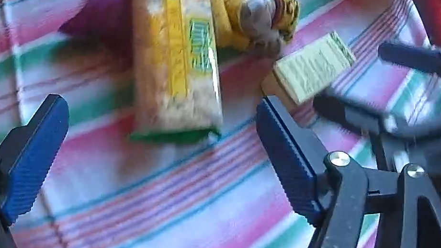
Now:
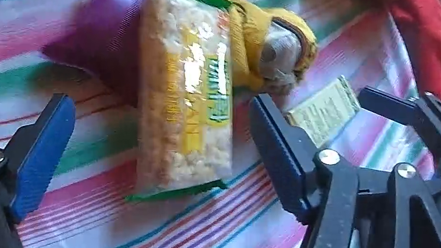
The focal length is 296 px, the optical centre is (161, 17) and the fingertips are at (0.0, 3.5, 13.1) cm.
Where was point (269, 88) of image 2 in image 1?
[255, 47]
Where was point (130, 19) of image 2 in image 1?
out of view
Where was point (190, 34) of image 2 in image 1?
[170, 1]
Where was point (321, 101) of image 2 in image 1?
[310, 53]
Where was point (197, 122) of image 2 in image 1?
[182, 71]
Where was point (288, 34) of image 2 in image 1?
out of view
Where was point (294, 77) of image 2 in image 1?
[279, 34]
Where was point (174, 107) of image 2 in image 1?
[160, 59]
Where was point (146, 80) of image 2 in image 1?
[137, 42]
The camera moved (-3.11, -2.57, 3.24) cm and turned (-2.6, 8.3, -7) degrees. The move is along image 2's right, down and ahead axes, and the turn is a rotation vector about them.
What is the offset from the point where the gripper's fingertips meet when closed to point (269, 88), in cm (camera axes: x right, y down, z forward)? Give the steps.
Match in image 1: (255, 47)
Lens distortion: significant, but it mostly cancels in the depth
Without the rotation = (255, 47) rotated by (2.6, -8.3, 7) degrees = (206, 41)
Disparity in x = 206 − 269 = -63 px
Pixels from centre = 206 − 161 = 45 px
Depth = (focal length × move right − pixels from centre × move ahead) ÷ disparity = (296 × (-3.11) − 45 × 3.24) ÷ (-63) = (-920.56 − 145.8) ÷ (-63) = -1066.36 ÷ (-63) = 16.9 cm
Right of the camera ≈ 6.7 cm
Down from the camera ≈ 4.4 cm
Offset = (right, down, depth) − fingertips = (6.7, 4.4, 16.9) − (0.0, 3.5, 13.1) = (6.7, 0.9, 3.8) cm
Between the fingers? no
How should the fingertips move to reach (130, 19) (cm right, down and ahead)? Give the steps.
Match in image 1: out of view, so can't triangulate
Depth by eye ≈ 13.8 cm
Right of the camera = (x − centre x) × depth ÷ focal length = (130 − 161) × 13.8 ÷ 296 = -1.4 cm
Down from the camera = (y − centre y) × depth ÷ focal length = (19 − 17) × 13.8 ÷ 296 = 0.1 cm
Offset = (right, down, depth) − fingertips = (-1.4, 0.1, 13.8) − (0.0, 3.5, 13.1) = (-1.4, -3.4, 0.7) cm
Between the fingers? no
